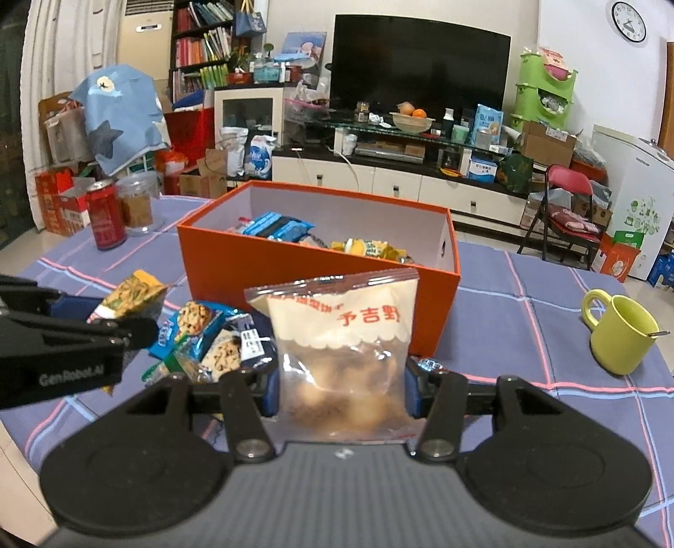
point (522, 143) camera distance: 1415 millimetres
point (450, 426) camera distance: 64 millimetres
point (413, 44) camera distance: 1361 millimetres
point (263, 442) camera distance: 59 millimetres
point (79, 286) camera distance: 345 millimetres
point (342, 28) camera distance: 1400 millimetres
